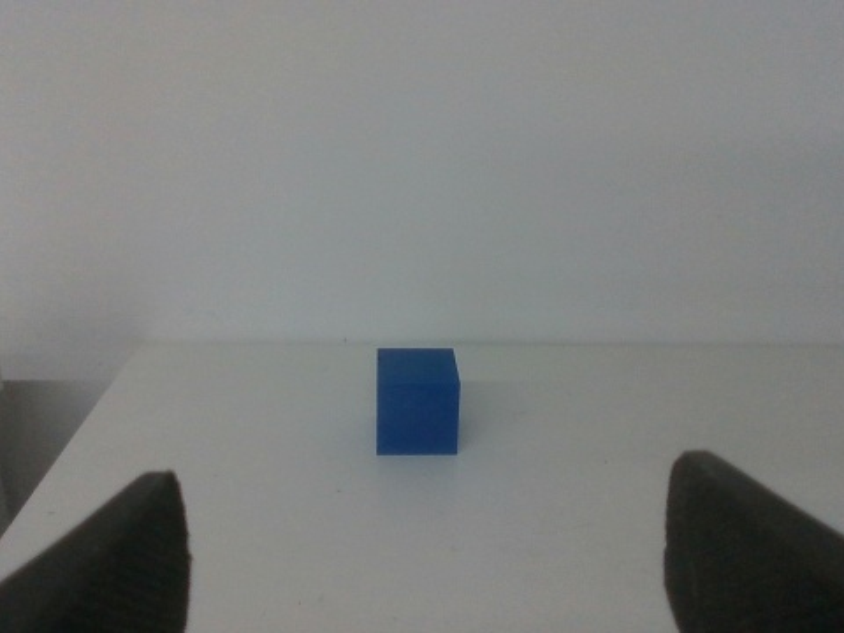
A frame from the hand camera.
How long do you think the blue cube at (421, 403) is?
Around 6.9 cm long.
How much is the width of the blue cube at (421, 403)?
Roughly 4.9 cm.
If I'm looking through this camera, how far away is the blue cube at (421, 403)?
Maybe 47.9 cm.
